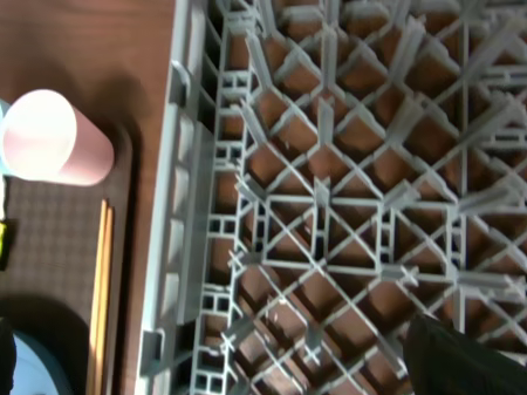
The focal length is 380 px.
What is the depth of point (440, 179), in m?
0.29
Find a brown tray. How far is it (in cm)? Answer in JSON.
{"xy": [40, 292], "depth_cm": 39.4}
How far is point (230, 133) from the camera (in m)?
0.35
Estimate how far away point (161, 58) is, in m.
0.39
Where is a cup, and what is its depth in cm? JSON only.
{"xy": [55, 147], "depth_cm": 35.8}
